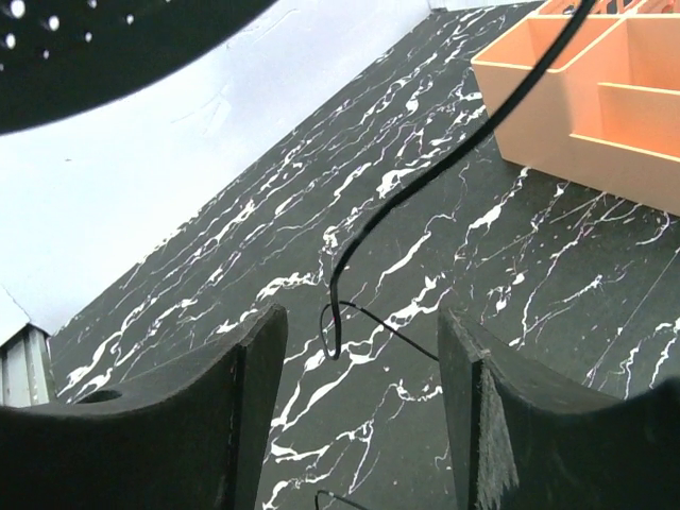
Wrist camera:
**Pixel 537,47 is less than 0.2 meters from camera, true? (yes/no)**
No

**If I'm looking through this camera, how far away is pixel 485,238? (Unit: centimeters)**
About 32.5 centimeters

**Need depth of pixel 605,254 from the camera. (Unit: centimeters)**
About 26.5 centimeters

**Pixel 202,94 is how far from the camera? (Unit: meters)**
About 0.612 meters

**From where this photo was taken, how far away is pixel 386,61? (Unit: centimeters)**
About 66.8 centimeters

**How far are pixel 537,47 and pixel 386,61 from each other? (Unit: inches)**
About 14.0 inches

